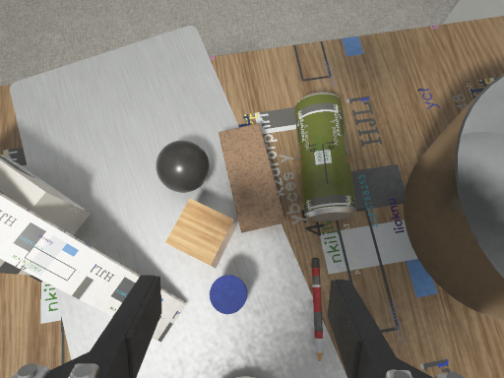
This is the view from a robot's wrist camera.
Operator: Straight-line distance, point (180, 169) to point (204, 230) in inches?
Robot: 2.6
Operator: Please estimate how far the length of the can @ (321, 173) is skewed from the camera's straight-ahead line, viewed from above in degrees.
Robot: 3
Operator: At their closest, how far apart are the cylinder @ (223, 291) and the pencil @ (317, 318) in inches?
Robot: 2.7
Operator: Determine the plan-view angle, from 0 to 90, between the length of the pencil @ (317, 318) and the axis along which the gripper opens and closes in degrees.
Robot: 89
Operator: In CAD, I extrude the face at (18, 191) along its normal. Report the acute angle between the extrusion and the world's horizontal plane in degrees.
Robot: 90
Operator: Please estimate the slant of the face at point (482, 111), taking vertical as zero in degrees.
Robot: 6
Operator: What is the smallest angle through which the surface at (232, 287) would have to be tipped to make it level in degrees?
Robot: 0
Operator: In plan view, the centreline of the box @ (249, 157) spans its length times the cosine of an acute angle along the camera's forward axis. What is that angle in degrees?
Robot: 13
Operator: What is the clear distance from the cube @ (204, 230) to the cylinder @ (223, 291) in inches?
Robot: 0.6
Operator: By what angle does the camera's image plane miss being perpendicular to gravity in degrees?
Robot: 17
